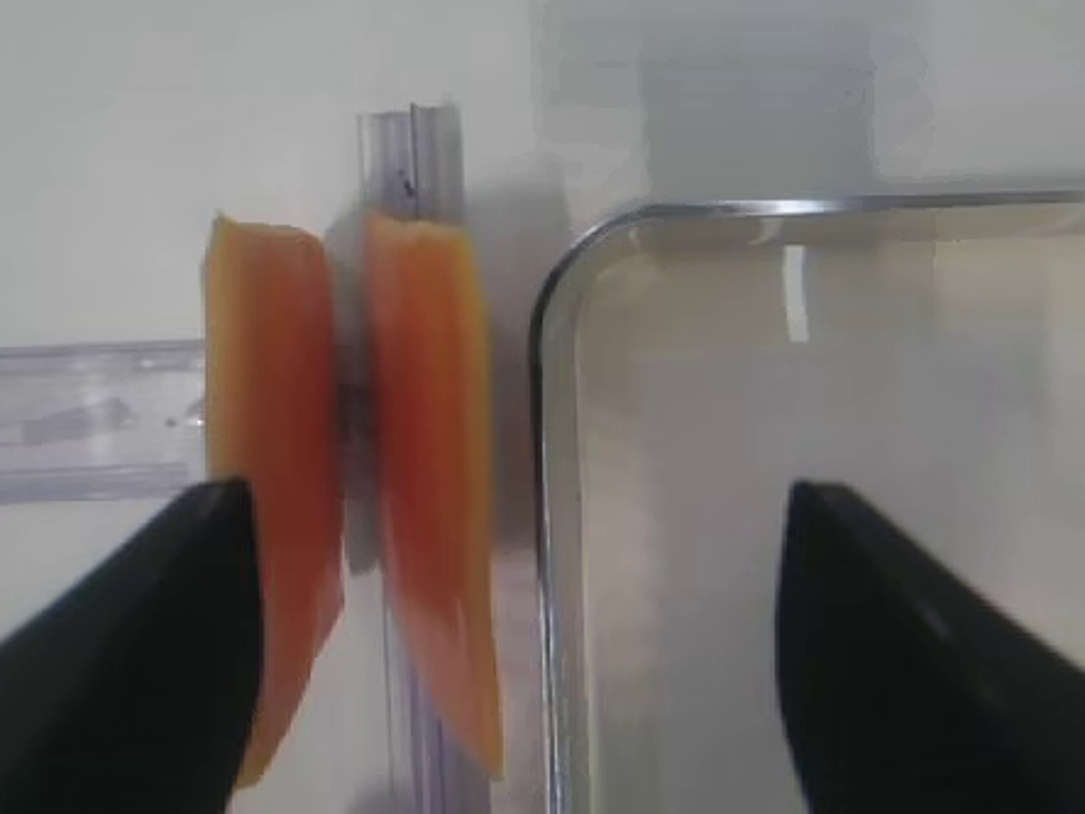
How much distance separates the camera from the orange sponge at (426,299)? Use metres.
0.200
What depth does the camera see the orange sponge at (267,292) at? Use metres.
0.196
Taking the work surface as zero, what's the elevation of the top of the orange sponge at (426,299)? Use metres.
0.093
